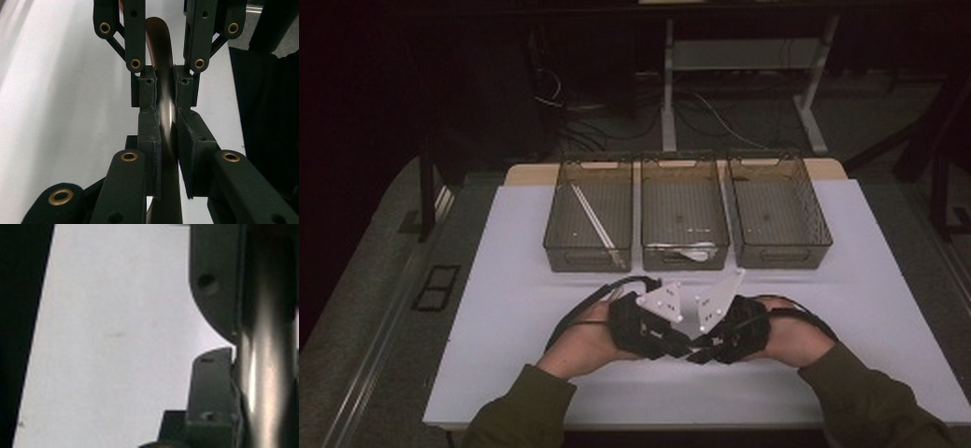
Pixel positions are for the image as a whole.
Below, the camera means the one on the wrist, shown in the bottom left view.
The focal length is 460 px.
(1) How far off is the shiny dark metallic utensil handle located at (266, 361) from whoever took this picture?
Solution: Around 0.081 m.
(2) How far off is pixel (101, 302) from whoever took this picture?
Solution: Around 0.177 m.
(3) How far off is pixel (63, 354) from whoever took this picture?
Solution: Around 0.172 m.
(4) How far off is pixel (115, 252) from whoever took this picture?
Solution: Around 0.184 m.
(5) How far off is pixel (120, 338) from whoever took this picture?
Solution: Around 0.170 m.
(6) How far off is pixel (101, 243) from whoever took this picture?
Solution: Around 0.186 m.
